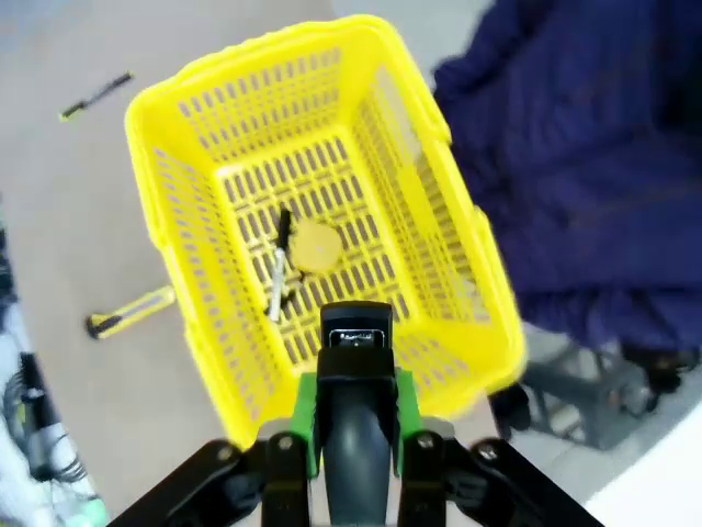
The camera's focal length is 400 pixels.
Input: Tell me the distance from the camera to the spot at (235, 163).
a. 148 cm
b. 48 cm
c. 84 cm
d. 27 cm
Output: b. 48 cm
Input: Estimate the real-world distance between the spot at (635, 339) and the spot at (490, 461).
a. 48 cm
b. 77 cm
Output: a. 48 cm
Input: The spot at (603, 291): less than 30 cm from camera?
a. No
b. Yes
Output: a. No
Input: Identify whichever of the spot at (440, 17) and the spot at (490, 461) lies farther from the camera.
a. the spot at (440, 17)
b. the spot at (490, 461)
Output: a. the spot at (440, 17)
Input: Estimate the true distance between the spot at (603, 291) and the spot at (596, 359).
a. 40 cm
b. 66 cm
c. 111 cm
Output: c. 111 cm
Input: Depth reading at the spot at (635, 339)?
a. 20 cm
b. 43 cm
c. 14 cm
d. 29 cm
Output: b. 43 cm
